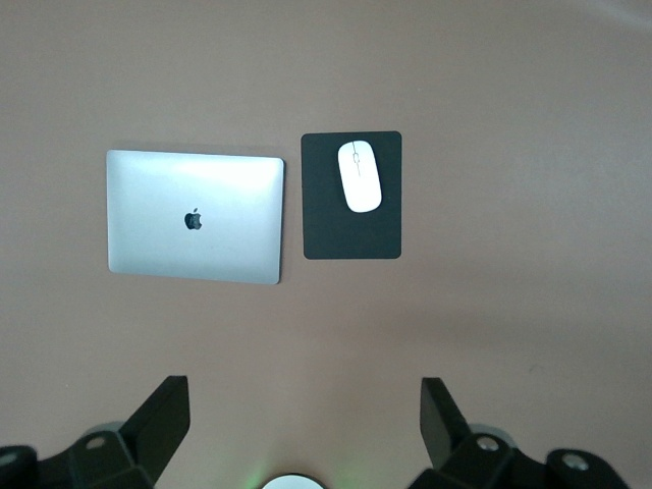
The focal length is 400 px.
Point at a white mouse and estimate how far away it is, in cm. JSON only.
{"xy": [359, 170], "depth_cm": 62.5}
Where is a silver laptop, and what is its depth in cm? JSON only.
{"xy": [191, 216], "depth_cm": 67.0}
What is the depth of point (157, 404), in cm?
12.5
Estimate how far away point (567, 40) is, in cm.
60.7
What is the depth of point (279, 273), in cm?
68.0
